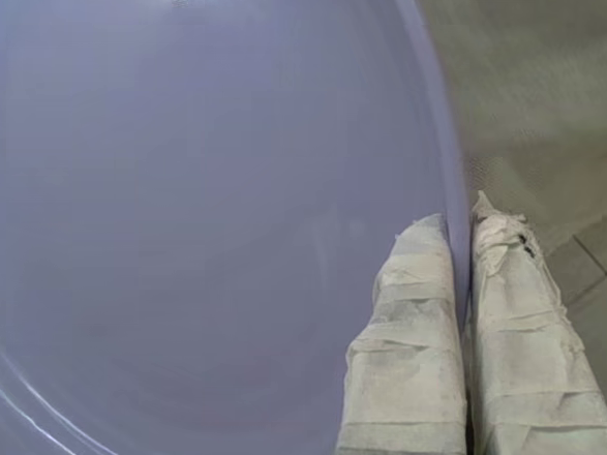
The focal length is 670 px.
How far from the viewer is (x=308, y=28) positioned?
0.514 ft

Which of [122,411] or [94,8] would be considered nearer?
[94,8]

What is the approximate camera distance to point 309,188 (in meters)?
0.170

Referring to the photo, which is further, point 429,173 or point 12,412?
point 12,412

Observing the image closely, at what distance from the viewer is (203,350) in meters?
0.204

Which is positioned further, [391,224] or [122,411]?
[122,411]

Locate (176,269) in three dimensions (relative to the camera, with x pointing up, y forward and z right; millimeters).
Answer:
(-12, 201, -36)

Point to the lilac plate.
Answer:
[134,203]

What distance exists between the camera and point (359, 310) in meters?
0.170

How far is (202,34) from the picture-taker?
0.174 m

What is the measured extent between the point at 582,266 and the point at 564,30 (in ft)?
1.644

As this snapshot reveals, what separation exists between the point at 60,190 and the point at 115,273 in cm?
2.9

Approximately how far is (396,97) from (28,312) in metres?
0.145

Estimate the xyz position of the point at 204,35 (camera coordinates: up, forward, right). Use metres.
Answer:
(0.047, 0.174, -0.024)

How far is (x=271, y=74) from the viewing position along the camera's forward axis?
0.167m

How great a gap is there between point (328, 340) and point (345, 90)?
0.066 metres

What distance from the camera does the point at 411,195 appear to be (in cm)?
15.2

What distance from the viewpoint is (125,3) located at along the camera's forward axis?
18.2cm
